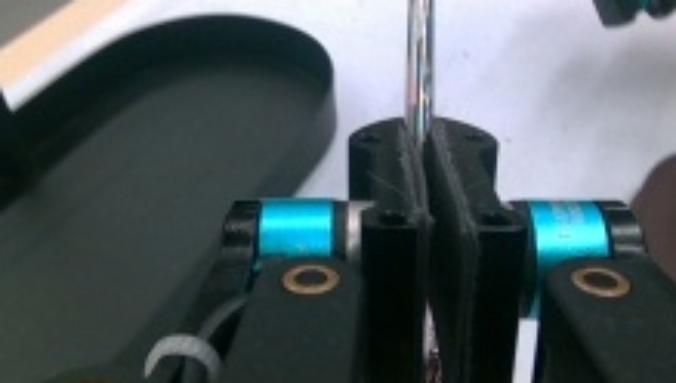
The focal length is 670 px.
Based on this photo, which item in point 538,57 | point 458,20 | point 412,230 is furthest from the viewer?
point 458,20

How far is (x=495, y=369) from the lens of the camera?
0.086 meters

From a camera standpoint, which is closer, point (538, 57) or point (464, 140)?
point (464, 140)

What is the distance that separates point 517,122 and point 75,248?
23.9cm

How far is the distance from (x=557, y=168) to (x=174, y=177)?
0.653 ft

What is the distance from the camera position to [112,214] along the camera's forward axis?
339 millimetres

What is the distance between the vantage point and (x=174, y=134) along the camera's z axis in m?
0.383

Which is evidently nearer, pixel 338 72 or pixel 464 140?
pixel 464 140

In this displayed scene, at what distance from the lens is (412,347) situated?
8.6 cm

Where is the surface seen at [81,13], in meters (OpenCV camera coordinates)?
(-0.197, -0.137, 0.515)

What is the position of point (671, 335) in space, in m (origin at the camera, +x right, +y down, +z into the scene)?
(0.032, 0.014, 0.064)

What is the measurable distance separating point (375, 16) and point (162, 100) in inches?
6.24

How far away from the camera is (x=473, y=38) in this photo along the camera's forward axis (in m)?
0.434

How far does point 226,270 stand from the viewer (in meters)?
0.084

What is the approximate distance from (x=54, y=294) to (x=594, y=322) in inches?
11.20

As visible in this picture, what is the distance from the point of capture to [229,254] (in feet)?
0.284

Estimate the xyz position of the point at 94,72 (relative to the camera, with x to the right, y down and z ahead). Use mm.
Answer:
(-144, -70, 397)

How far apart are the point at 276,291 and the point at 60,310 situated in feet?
0.839

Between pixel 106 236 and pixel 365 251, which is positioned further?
pixel 106 236

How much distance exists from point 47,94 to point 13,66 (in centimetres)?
12.4

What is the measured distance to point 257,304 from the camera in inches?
2.75

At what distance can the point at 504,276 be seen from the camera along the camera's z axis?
8.1cm

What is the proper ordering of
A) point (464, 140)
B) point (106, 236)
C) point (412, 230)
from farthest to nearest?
point (106, 236) → point (464, 140) → point (412, 230)
